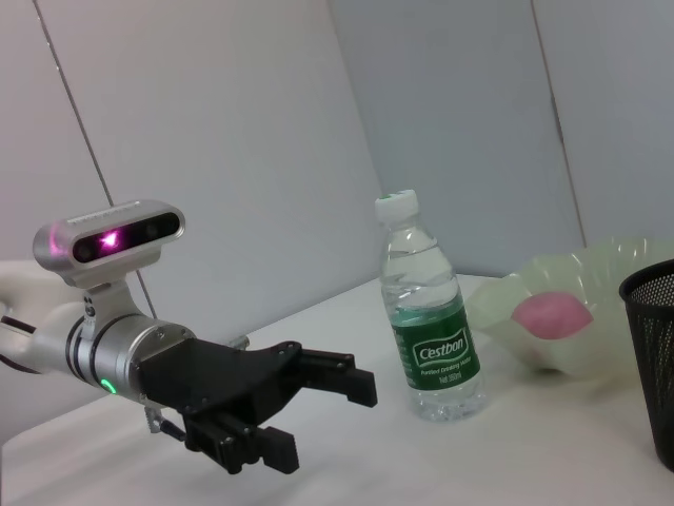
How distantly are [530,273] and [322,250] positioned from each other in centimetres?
40.4

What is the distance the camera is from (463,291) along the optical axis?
811 mm

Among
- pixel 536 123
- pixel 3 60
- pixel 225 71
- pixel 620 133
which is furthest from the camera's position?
pixel 225 71

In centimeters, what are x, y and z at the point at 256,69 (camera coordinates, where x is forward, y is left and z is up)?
(91.2, 12.5, 26.4)

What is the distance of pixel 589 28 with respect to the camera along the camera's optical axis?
582mm

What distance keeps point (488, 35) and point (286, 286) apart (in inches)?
17.78

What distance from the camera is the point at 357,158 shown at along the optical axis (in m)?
0.997

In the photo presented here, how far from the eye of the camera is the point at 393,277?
0.483m

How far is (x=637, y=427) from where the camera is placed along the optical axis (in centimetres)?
41.9

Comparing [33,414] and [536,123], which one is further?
[33,414]

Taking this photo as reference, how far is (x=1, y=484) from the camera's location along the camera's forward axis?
2.082 feet

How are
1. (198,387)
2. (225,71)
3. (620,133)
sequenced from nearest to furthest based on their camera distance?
(198,387)
(620,133)
(225,71)

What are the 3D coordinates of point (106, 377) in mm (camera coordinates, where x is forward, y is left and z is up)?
(429, 158, -82)

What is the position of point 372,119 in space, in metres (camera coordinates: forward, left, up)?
(0.967, -0.043, 0.205)

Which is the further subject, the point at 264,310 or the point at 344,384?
the point at 264,310

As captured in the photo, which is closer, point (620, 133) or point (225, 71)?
point (620, 133)

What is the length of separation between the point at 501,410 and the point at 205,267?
52.0cm

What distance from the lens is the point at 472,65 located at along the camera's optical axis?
28.90 inches

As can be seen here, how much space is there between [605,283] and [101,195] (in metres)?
0.609

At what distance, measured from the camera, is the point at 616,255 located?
2.031 ft

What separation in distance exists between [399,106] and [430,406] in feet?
1.677

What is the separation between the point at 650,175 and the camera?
0.581 metres

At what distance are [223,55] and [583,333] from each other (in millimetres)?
644
